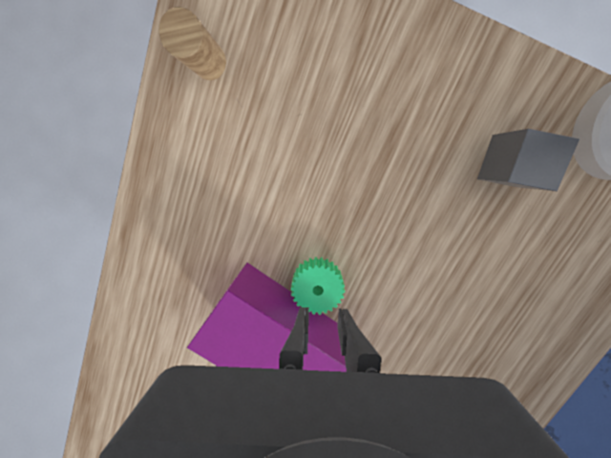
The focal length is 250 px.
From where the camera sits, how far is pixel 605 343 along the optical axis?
0.280 m

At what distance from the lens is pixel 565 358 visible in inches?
11.26

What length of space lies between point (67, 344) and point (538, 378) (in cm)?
198.3

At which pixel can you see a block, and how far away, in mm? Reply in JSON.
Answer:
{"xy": [528, 159], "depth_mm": 198}

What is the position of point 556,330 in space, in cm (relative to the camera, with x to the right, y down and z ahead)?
(27.4, 11.1, 27.8)

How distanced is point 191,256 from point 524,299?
356mm

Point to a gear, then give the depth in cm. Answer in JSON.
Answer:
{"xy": [318, 277], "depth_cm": 24.5}

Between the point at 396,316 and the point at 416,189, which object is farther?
the point at 396,316

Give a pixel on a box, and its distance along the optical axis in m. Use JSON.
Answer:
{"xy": [263, 327], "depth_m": 0.215}

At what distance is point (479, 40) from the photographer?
21.4 cm

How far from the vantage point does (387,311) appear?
278mm

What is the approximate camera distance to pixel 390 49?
0.218 meters

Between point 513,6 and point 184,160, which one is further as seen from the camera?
point 513,6

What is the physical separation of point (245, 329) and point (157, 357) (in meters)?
0.166

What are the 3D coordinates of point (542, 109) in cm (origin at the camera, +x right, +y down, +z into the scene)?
(21.0, -10.6, 22.5)

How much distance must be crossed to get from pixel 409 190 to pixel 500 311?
170mm

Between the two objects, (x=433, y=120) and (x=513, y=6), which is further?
(x=513, y=6)

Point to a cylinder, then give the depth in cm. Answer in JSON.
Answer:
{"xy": [191, 43], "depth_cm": 17.6}

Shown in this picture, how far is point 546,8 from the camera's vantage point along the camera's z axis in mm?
963

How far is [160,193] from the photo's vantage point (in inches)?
9.98

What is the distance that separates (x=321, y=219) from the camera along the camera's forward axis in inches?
10.06
